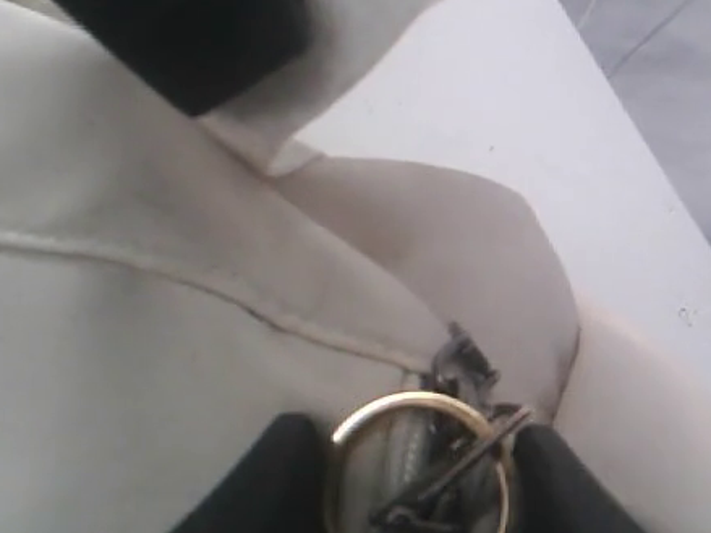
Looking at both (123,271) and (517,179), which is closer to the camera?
(123,271)

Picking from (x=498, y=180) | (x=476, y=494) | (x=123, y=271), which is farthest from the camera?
(x=498, y=180)

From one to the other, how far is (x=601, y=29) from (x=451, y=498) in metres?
0.471

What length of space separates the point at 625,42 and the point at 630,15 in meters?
0.017

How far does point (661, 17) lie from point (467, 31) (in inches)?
5.90

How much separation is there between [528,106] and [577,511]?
1.097 feet

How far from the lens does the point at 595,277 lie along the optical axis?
0.369m

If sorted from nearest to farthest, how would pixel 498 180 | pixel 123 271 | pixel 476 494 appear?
pixel 476 494 → pixel 123 271 → pixel 498 180

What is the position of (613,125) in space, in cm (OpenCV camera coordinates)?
(13.4, -7.4, 40.9)

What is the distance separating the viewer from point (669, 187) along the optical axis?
409 millimetres

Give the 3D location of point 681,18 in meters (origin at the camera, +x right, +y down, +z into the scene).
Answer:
(0.192, -0.146, 0.461)

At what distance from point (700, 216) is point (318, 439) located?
428 mm

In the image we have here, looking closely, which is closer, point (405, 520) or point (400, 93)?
point (405, 520)

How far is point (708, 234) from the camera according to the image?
476 mm

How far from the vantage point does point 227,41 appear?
10.2 centimetres

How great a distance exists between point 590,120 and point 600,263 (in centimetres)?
8.1

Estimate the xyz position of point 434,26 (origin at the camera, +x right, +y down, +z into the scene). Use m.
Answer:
(0.040, -0.119, 0.397)

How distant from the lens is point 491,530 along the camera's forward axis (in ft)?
0.283

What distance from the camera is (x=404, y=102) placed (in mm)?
373

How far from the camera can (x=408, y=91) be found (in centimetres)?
37.7

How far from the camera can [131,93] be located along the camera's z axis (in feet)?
0.477

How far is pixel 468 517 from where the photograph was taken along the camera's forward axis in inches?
4.01

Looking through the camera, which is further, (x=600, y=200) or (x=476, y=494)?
(x=600, y=200)
